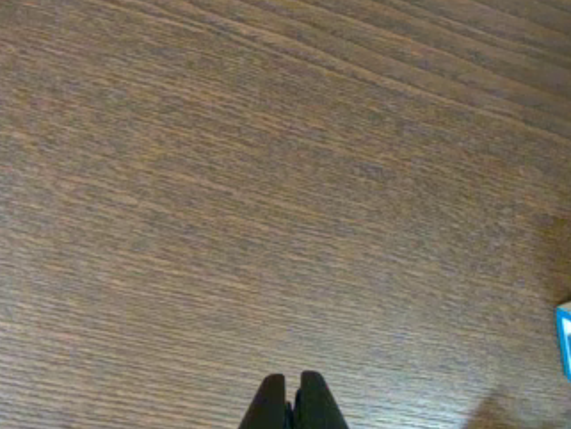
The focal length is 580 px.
(1) Estimate how far from the lens the spot at pixel (178, 161) is.
Solution: 181 mm.
(2) What's the distance between the spot at pixel (404, 187) and the spot at pixel (217, 428)?
Solution: 103 mm.
(3) From where this photo was taken, how far away is the spot at pixel (294, 29)?
Solution: 177 mm.
(4) Looking at this photo, is the spot at pixel (555, 392) farther from the camera than the spot at pixel (34, 177)? (Y/N)
Solution: Y.
(5) Distance from the spot at pixel (34, 177) to the spot at pixel (534, 294)?
Solution: 171 mm.
